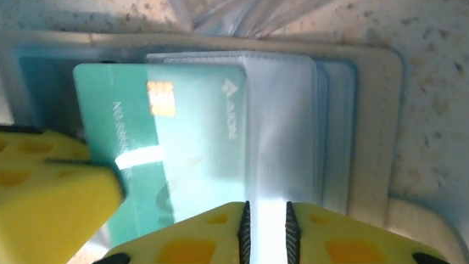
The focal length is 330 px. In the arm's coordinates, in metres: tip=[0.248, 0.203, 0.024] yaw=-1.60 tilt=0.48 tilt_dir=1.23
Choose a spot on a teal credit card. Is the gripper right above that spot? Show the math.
Teal credit card: at (164, 123)
Where the gripper would land: (282, 198)
Error right in the picture ≈ -0.037 m
Error up in the picture ≈ 0.022 m
Picture right, in the arm's axes = (cos(yaw), sin(yaw)) = (cos(-1.60), sin(-1.60)) = (-0.029, -1.000)
Picture up, in the arm's axes = (-sin(yaw), cos(yaw)) = (1.000, -0.029)
Move = error right × picture right + error up × picture up = -0.037 × (-0.029, -1.000) + 0.022 × (1.000, -0.029) = (0.023, 0.036) m
New position = tip + move = (0.248, 0.203) + (0.023, 0.036) = (0.271, 0.239) m
Length of the move = √(0.023² + 0.036²) = 0.043 m
Lined up (within 0.02 m)? 0.043 ≥ 0.02, so no
